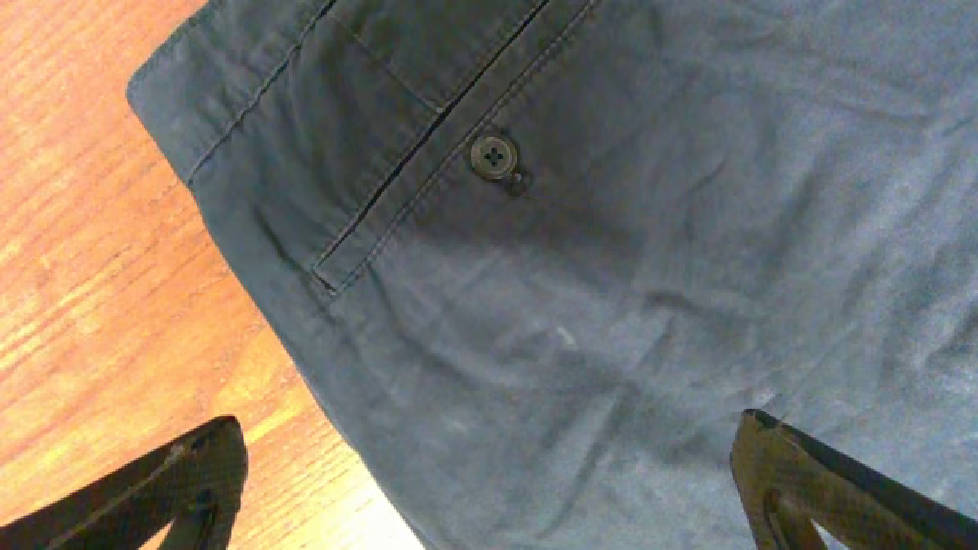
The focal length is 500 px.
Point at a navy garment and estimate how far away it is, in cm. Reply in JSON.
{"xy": [538, 329], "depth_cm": 16.6}
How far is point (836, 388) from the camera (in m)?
0.154
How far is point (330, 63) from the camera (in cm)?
16.7
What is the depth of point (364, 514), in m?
0.189
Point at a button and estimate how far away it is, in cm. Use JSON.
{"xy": [494, 159], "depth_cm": 16.5}
